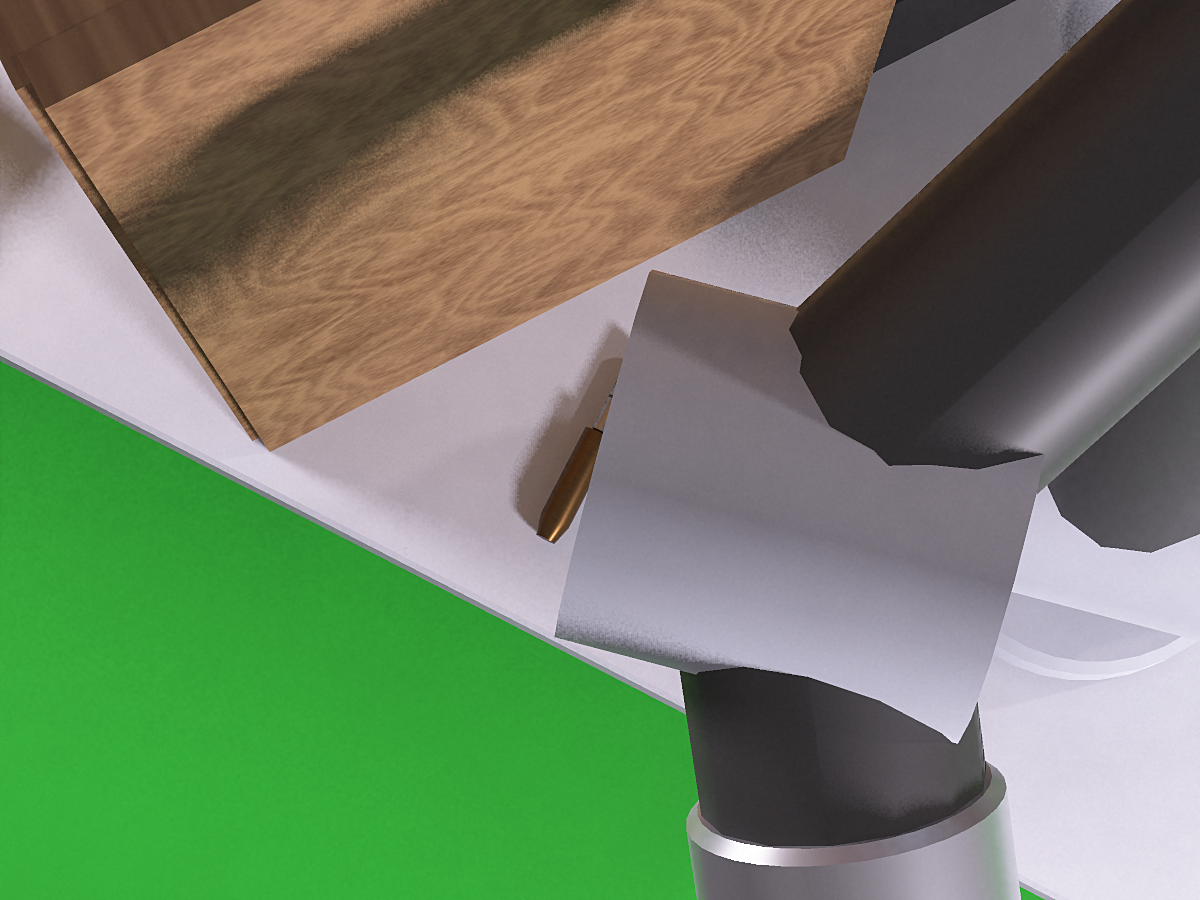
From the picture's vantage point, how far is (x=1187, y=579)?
1.182 metres

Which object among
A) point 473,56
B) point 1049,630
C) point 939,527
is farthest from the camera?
point 1049,630

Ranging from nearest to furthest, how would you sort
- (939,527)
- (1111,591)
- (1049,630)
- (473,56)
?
1. (939,527)
2. (473,56)
3. (1111,591)
4. (1049,630)

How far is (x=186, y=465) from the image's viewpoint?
195.5 centimetres

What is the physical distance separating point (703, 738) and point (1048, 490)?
1.014ft

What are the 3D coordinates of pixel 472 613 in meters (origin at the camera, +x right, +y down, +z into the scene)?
(-0.063, 0.081, 1.946)

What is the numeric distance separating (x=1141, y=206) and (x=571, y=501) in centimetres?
50.3

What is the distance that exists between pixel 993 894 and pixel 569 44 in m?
0.230

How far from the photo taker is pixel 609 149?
1106 millimetres

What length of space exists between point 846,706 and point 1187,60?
0.162m

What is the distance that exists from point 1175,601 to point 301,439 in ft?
1.011

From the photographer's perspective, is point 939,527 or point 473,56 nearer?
point 939,527

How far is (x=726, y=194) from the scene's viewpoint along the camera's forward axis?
1.279m

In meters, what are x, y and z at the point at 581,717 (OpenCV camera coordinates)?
(-0.009, 0.132, 1.940)

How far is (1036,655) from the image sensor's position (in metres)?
1.277

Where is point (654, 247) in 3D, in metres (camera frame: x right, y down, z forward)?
(0.018, -0.068, 1.309)

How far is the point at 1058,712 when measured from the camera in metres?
1.309

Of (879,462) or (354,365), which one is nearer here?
(879,462)

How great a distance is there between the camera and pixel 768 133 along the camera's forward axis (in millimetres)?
1209

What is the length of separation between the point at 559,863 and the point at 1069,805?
2.152ft

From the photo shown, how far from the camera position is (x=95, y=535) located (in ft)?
6.399

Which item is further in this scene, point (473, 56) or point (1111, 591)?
point (1111, 591)

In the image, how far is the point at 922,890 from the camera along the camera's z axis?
34.63 inches
